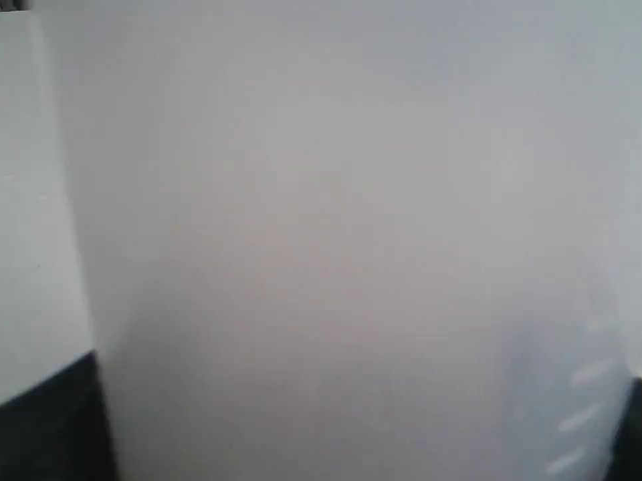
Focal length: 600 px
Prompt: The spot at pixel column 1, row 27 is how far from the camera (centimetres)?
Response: Its depth is about 61.9 cm.

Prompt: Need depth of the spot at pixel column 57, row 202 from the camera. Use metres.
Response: Estimated at 0.303 m.

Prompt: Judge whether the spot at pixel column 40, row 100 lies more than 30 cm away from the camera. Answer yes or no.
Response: Yes

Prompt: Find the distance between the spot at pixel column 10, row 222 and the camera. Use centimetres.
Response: It's 28.1 cm away.

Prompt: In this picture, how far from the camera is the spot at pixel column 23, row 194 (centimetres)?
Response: Roughly 30.6 cm from the viewpoint.

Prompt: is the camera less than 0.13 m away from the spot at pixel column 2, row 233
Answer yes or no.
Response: No

